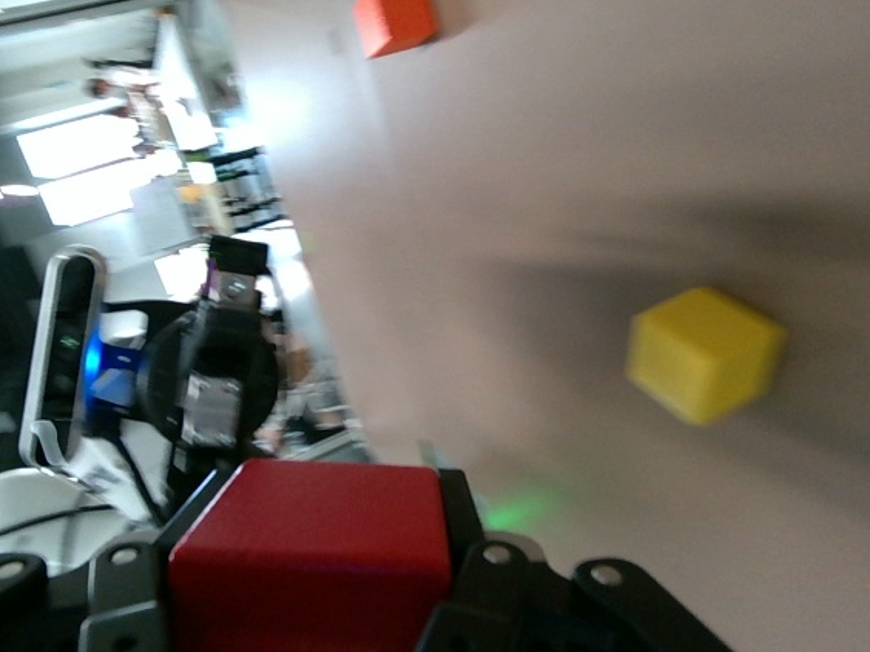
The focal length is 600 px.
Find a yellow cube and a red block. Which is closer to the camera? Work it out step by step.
Yellow cube: at (704, 355), depth ≈ 30.0 cm
Red block: at (307, 554), depth ≈ 10.9 cm
Depths: 10.9 < 30.0
Closer: red block
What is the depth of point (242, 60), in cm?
126.5
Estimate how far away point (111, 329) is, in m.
0.384
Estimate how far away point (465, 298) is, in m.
0.651
